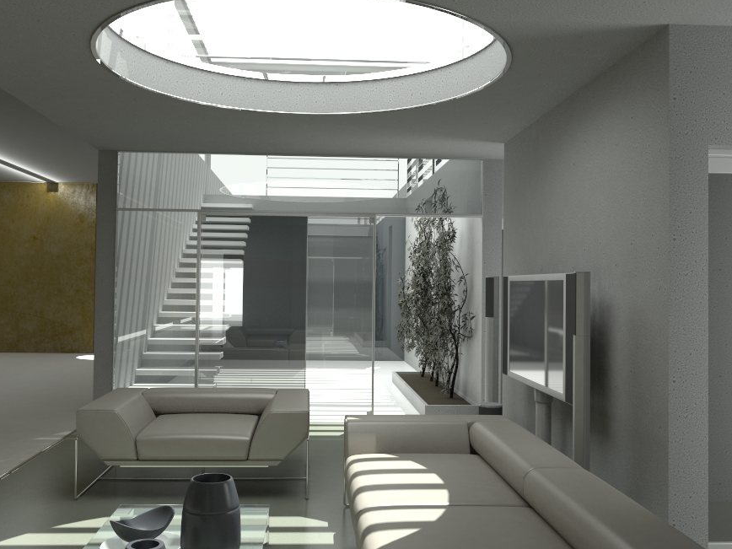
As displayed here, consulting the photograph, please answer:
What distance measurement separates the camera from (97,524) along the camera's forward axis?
13.9 ft

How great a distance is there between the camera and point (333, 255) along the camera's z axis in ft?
24.8

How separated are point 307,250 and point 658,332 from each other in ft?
14.0

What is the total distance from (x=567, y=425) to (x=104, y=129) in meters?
4.47

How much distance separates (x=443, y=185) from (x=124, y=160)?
127 inches

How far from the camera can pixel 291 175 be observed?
7.56 m

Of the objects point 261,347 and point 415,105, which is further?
point 261,347

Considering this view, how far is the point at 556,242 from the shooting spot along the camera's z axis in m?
5.42

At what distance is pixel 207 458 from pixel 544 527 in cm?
244

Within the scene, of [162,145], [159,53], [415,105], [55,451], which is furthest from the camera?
[162,145]

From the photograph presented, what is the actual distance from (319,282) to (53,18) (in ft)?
13.8

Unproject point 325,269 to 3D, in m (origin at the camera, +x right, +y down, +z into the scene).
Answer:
(-0.41, -0.05, 7.54)

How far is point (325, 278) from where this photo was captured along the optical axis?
7.54 metres

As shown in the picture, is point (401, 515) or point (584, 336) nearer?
point (401, 515)

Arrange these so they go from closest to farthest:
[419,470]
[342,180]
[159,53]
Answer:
1. [419,470]
2. [159,53]
3. [342,180]

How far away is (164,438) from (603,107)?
3415 millimetres

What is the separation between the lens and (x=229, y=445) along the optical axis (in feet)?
15.6

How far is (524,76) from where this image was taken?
15.4 feet

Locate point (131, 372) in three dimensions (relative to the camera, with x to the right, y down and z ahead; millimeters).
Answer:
(-2343, 976, 7413)

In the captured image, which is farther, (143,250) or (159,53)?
(143,250)

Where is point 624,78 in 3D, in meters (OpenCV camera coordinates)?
(1.47, -1.11, 4.27)

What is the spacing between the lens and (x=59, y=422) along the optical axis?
7.24 m

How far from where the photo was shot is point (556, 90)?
16.5 feet
